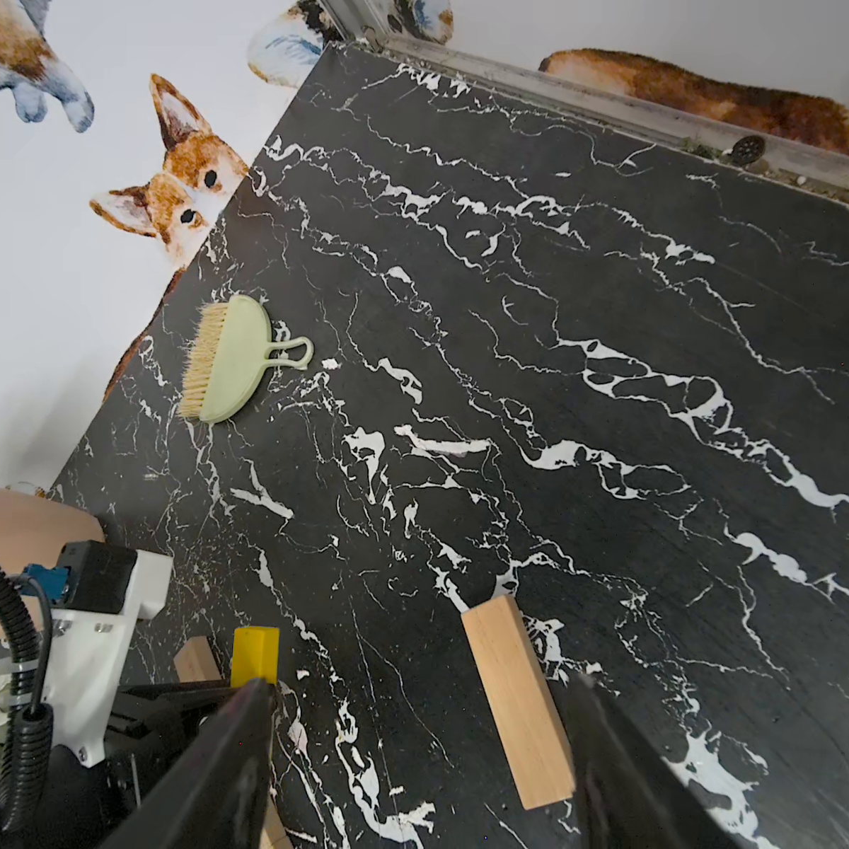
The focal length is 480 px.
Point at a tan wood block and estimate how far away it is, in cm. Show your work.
Location: (534, 738)
Opposite edges: (492, 711), (549, 692)
Span in the image = √((549 − 492)² + (711 − 692)²) = 60 px
Physical span ≈ 3.2 cm
Depth = focal length × physical span / span in the image = 480 × 3.2 / 60 = 25.6 cm
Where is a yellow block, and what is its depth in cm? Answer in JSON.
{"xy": [255, 641], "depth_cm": 28.9}
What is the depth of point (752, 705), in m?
0.208
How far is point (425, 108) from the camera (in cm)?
40.5
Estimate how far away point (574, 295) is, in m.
0.295
